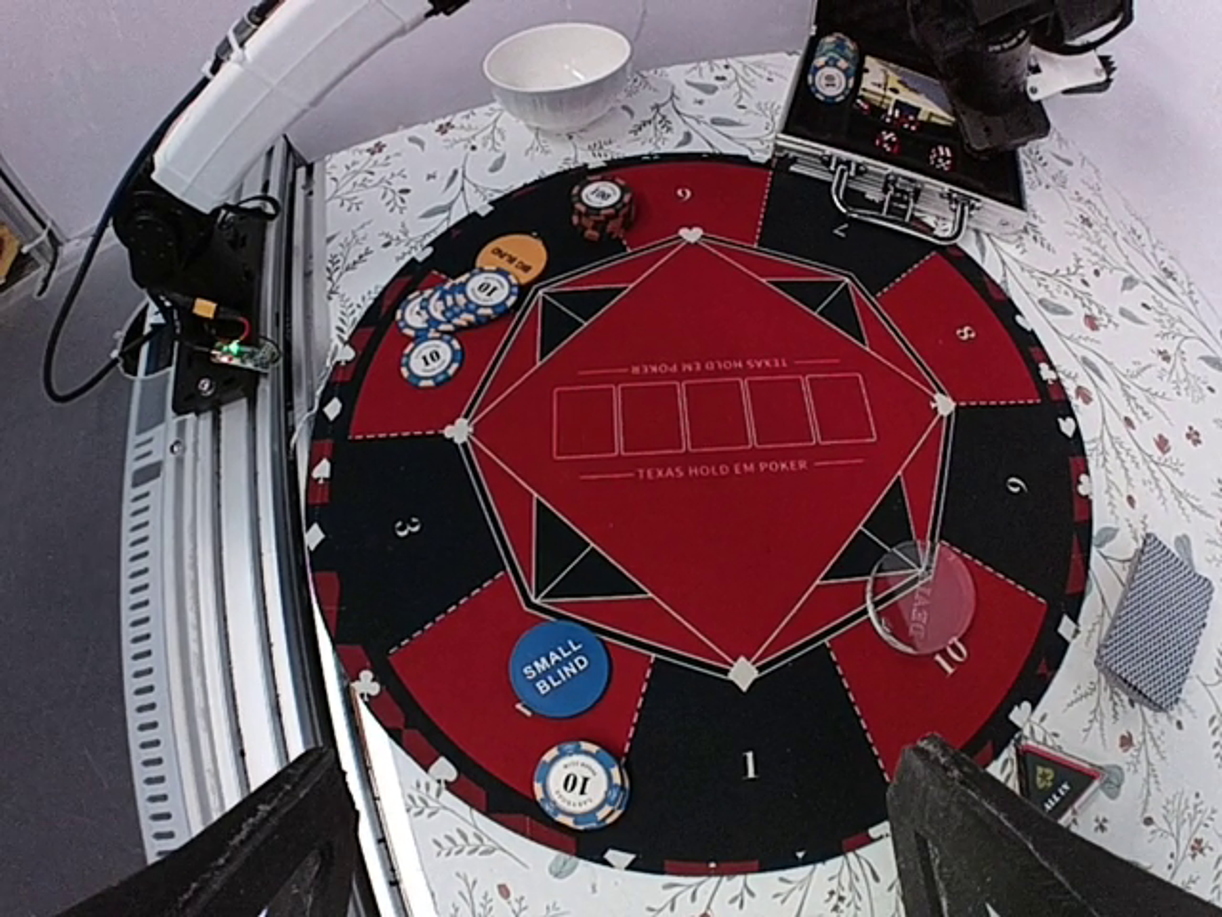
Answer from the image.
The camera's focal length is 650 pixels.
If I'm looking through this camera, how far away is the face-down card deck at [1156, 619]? 26.9 cm
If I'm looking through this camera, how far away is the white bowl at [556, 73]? 48.0 cm
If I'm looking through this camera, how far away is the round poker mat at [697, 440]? 35.9 cm
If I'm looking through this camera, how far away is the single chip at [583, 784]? 26.8 cm
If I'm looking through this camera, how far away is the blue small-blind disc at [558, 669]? 30.2 cm
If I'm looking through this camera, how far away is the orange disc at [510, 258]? 42.2 cm
